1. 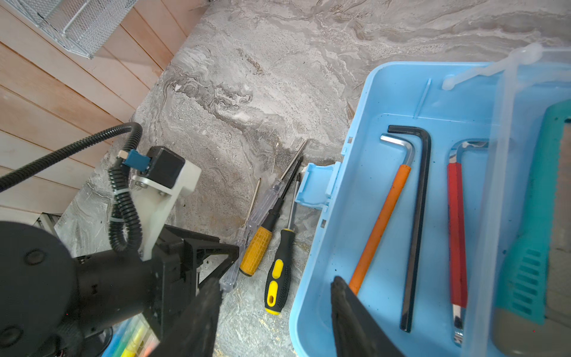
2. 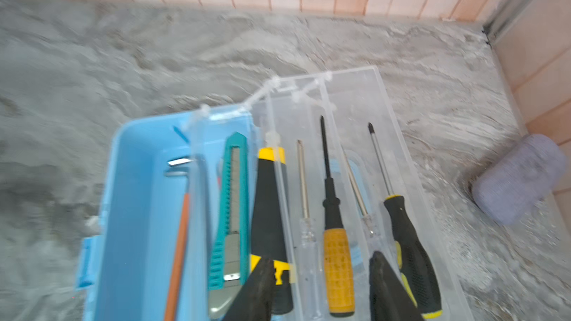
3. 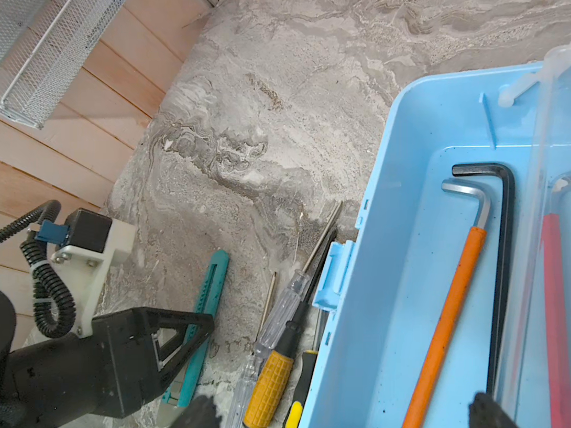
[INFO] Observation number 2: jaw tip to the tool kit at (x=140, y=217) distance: 29.9 cm.
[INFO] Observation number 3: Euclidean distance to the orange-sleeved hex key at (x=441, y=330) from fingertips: 15.5 cm.
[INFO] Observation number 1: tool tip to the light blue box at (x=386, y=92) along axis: 18.5 cm.
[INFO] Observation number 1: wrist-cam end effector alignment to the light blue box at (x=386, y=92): Right by 13.7 cm, up by 6.3 cm.
